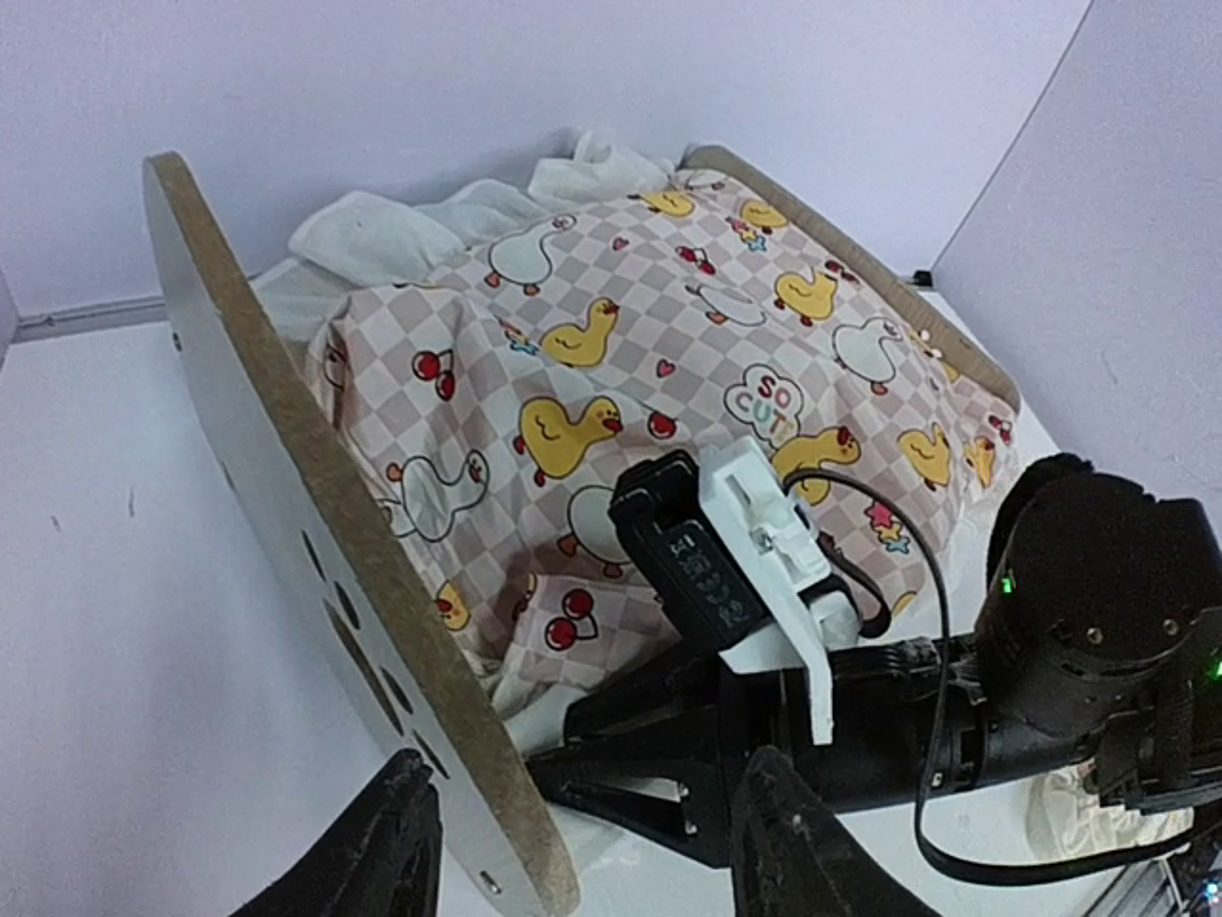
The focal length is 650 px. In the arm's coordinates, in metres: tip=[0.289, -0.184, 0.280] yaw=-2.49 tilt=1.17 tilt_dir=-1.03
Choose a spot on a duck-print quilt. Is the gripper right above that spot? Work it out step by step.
Duck-print quilt: at (634, 329)
Spot straight below the gripper: (525, 830)
Error right in the picture ≈ 0.046 m
Error up in the picture ≈ 0.237 m
Picture right, in the arm's axes = (cos(yaw), sin(yaw)) = (cos(-2.49), sin(-2.49)) = (-0.795, -0.606)
Picture up, in the arm's axes = (-sin(yaw), cos(yaw)) = (0.606, -0.795)
Move = error right × picture right + error up × picture up = 0.046 × (-0.795, -0.606) + 0.237 × (0.606, -0.795) = (0.107, -0.216) m
Goal = tip + move = (0.289, -0.184) + (0.107, -0.216) = (0.396, -0.400) m
Distance to move = √(0.107² + (-0.216)²) = 0.241 m
Lined up (within 0.02 m)? 0.241 ≥ 0.02, so no
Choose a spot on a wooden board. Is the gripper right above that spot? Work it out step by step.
Wooden board: at (340, 564)
Spot straight below the gripper: (525, 830)
Error right in the picture ≈ -0.049 m
Error up in the picture ≈ 0.048 m
Picture right, in the arm's axes = (cos(yaw), sin(yaw)) = (cos(-2.49), sin(-2.49)) = (-0.795, -0.606)
Picture up, in the arm's axes = (-sin(yaw), cos(yaw)) = (0.606, -0.795)
Move = error right × picture right + error up × picture up = -0.049 × (-0.795, -0.606) + 0.048 × (0.606, -0.795) = (0.068, -0.008) m
Goal = tip + move = (0.289, -0.184) + (0.068, -0.008) = (0.357, -0.192) m
Distance to move = √(0.068² + (-0.008)²) = 0.068 m
Lined up (within 0.02 m)? 0.068 ≥ 0.02, so no
